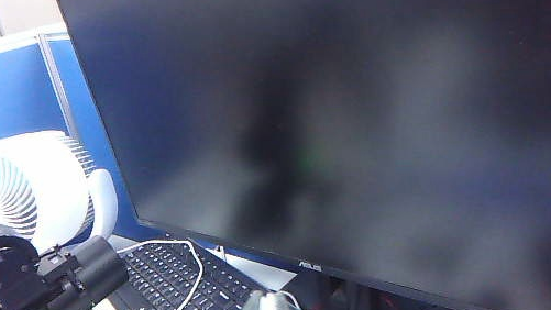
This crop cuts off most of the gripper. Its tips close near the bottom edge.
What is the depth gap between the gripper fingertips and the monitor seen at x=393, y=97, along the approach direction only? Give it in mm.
252mm more.
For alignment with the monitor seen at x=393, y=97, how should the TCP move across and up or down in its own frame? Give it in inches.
You'd move 2.4in to the right and 4.1in down.
